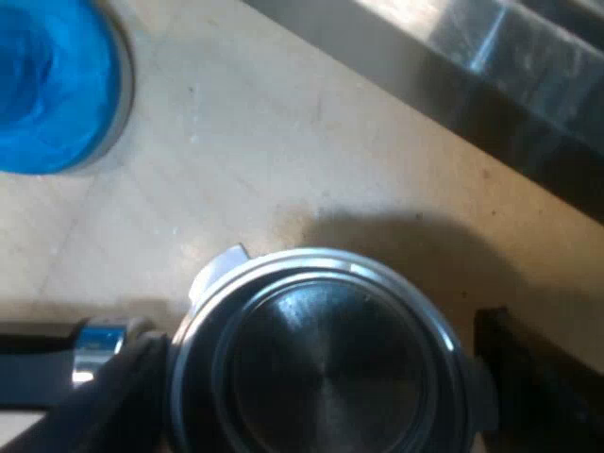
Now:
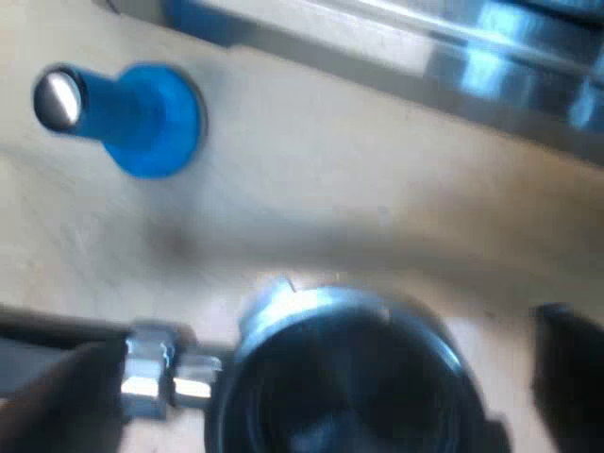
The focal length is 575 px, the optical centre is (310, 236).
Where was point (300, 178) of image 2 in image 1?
[277, 230]
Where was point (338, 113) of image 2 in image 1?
[367, 134]
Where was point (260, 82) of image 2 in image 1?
[241, 45]
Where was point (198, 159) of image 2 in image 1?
[107, 152]
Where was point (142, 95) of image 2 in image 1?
[3, 24]
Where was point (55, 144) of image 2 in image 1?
out of view
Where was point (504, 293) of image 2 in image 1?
out of view
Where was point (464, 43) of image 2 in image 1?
out of view
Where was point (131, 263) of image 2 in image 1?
out of view
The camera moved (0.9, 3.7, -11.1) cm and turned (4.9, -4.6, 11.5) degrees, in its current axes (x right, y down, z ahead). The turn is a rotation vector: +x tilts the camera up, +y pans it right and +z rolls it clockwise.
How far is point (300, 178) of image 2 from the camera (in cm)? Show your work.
Match in image 1: (277, 230)
Lens distortion: small
Without the rotation = (277, 230) rotated by (-4.9, 4.6, -11.5) degrees = (327, 281)
Disparity in y = 281 - 178 = 103 px
Pixels from centre = 281 - 236 = 45 px
Depth = (focal length × move down - pixels from centre × move ahead) / disparity = (575 × 3.7 - 45 × (-11.1)) / 103 = (2127.5 - (-499.5)) / 103 = 2627 / 103 = 25.5 cm
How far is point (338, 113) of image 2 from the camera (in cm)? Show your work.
Match in image 1: (367, 134)
Lens distortion: small
Without the rotation = (367, 134) rotated by (-4.9, 4.6, -11.5) degrees = (396, 169)
Disparity in x = 396 - 338 = 58 px
Pixels from centre = 396 - 310 = 86 px
Depth = (focal length × move right - pixels from centre × move ahead) / disparity = (575 × 0.9 - 86 × (-11.1)) / 58 = (517.5 - (-954.6)) / 58 = 1472.1 / 58 = 25.4 cm
